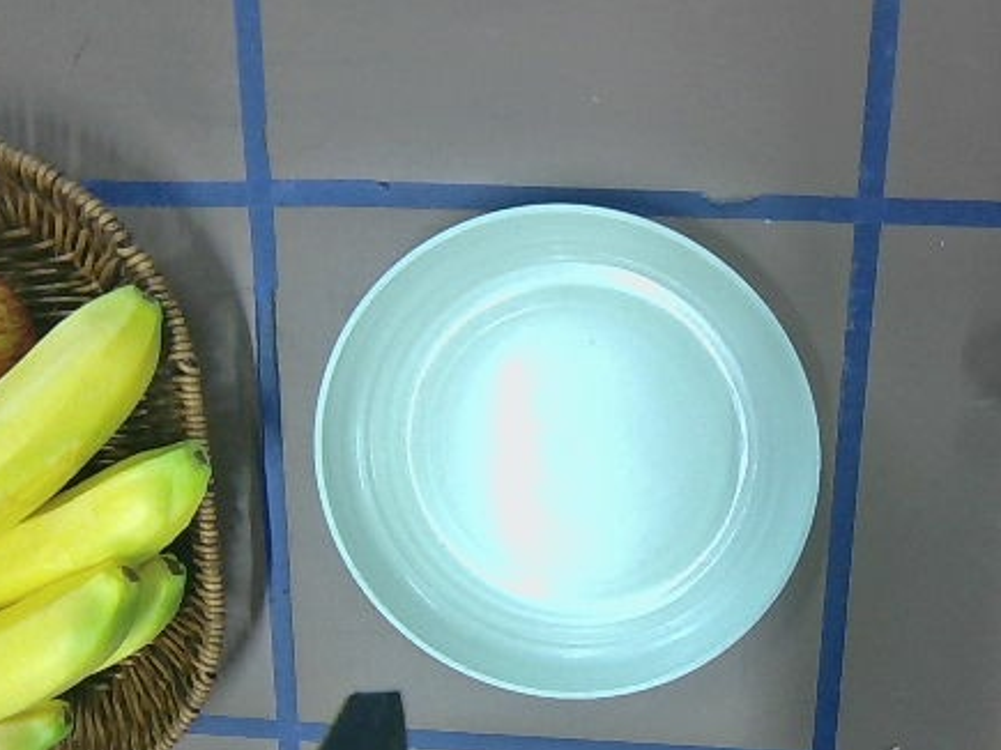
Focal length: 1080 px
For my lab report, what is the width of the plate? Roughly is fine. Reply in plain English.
Looks like 0.20 m.
